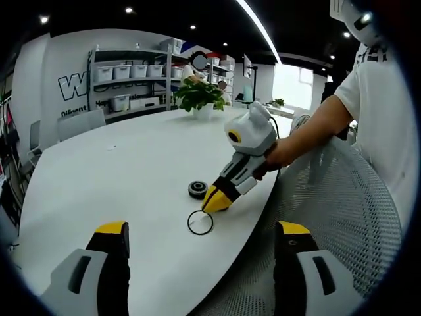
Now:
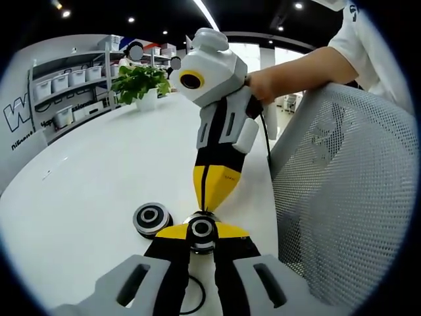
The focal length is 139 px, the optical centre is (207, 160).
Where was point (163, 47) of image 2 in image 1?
[222, 58]
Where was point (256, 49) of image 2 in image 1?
[310, 75]
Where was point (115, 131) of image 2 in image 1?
[175, 132]
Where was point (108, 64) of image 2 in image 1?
[169, 65]
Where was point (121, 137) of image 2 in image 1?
[181, 139]
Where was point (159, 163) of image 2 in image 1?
[207, 163]
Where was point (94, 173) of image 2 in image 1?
[160, 158]
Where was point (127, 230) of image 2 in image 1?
[182, 192]
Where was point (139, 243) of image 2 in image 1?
[187, 198]
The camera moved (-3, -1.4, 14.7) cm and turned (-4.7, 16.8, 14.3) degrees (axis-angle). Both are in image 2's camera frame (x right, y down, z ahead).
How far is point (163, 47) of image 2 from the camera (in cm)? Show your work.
Same point in image 1: (222, 58)
Lens distortion: too large to triangulate
Estimated depth ≈ 325.5 cm
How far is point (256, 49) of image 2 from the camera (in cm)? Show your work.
Same point in image 1: (310, 75)
Lens distortion: too large to triangulate
Estimated depth ≈ 396.8 cm
